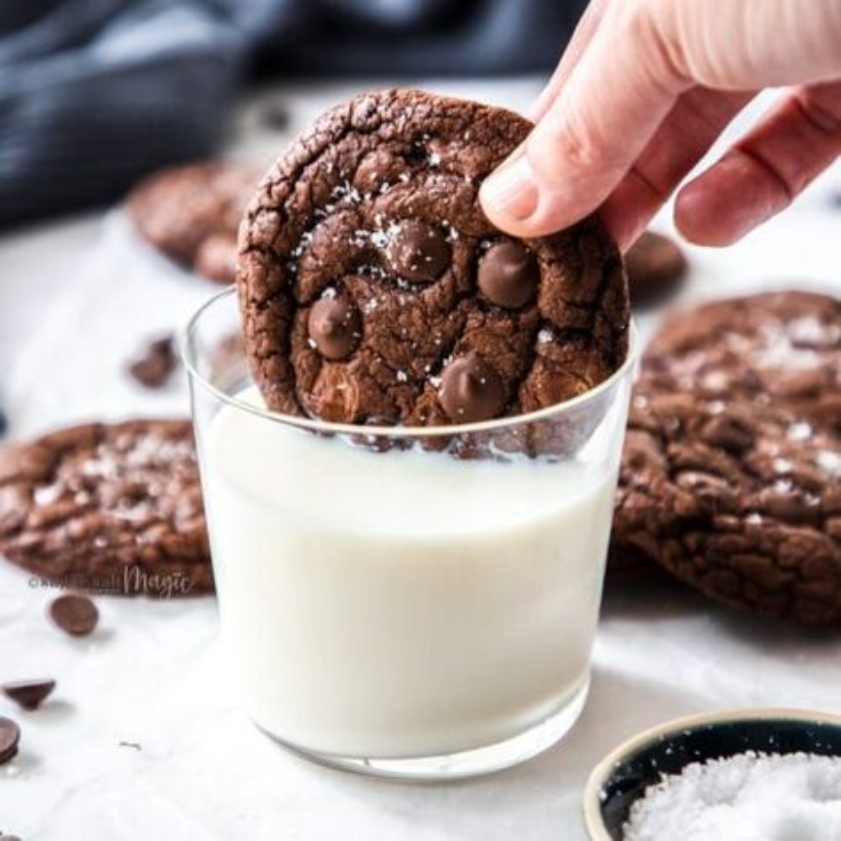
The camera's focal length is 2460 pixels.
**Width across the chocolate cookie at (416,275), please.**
7.7 centimeters

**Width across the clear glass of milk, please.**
8.7 centimeters

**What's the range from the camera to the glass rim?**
47.2 centimeters

